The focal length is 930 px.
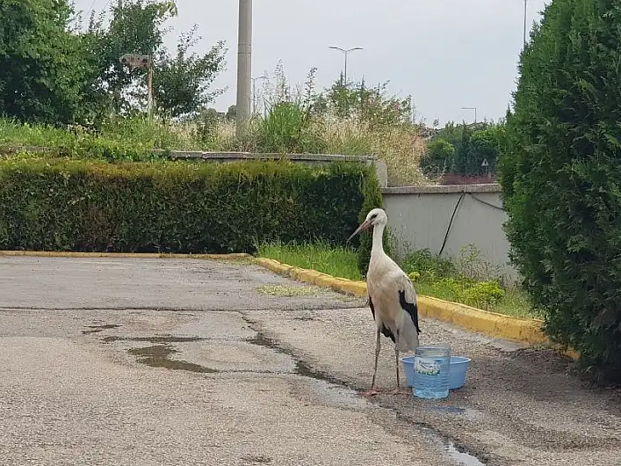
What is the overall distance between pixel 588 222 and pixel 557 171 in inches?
16.0

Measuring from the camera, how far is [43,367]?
6736 mm

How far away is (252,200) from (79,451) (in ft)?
48.2

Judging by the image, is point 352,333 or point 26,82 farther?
point 26,82

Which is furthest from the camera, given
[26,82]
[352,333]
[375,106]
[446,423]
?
[26,82]

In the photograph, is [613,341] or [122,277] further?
[122,277]

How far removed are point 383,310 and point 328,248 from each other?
1117cm

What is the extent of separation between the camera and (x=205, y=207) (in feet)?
62.9

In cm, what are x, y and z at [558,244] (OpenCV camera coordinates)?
(164, 8, 618)

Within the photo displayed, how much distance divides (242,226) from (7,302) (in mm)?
9044

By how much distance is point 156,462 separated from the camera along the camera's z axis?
4.44 metres

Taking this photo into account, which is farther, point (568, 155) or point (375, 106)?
point (375, 106)

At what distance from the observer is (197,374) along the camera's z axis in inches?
263

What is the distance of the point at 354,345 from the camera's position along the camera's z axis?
8.18 m

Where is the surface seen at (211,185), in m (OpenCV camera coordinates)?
(-2.03, -0.96, 19.13)

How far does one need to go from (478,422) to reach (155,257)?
46.4ft

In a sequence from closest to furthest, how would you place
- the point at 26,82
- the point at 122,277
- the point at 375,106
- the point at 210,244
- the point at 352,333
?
the point at 352,333
the point at 122,277
the point at 210,244
the point at 375,106
the point at 26,82

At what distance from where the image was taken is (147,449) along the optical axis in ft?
15.3

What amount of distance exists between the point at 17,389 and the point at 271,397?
162 centimetres

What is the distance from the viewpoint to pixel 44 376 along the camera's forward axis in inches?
251

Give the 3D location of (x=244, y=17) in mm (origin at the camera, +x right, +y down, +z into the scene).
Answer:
(-1510, -4941, 21494)

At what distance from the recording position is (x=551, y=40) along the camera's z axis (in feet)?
21.0

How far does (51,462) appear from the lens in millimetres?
4388
